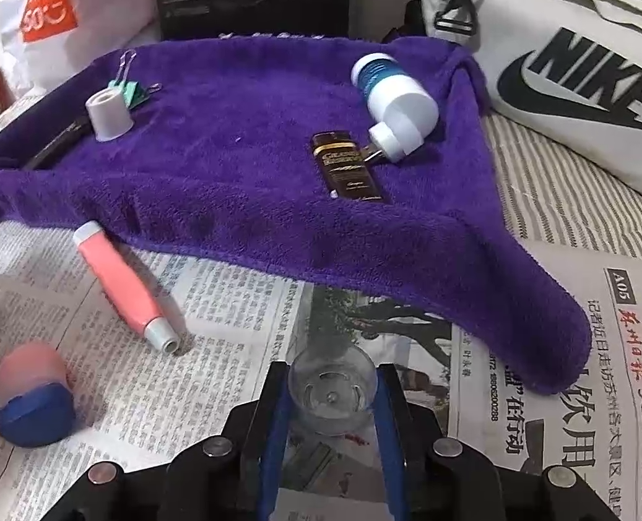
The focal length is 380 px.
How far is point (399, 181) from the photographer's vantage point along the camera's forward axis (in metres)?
0.19

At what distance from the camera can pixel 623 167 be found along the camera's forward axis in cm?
20.5

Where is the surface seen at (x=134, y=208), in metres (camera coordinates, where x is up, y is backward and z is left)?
(0.023, -0.148, 0.079)

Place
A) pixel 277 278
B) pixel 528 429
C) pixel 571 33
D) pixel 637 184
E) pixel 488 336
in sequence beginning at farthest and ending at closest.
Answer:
pixel 637 184, pixel 571 33, pixel 277 278, pixel 488 336, pixel 528 429

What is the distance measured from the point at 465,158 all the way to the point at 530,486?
0.14 metres

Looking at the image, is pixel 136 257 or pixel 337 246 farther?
pixel 136 257

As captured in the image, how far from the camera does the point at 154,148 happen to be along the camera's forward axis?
0.22m

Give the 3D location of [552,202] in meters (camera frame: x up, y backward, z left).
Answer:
(0.036, -0.196, -0.138)

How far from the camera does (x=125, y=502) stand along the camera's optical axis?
0.06 m

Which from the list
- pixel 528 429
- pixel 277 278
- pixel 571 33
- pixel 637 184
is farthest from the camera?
pixel 637 184

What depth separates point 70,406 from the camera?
106 mm

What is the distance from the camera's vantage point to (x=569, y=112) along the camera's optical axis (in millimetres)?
211

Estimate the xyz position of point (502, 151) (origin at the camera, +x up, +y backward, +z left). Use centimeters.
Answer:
(7.5, -23.1, -12.2)

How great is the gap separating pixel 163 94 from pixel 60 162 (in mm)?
106

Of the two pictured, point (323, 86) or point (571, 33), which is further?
point (323, 86)

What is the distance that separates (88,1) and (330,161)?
1.081ft

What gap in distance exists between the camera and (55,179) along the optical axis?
0.15 meters

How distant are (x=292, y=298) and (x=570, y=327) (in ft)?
0.35

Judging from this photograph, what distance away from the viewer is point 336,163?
0.19 metres

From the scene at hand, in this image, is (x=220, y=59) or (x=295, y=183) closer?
(x=295, y=183)

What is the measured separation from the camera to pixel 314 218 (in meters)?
0.13

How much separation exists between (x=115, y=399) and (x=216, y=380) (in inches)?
1.60
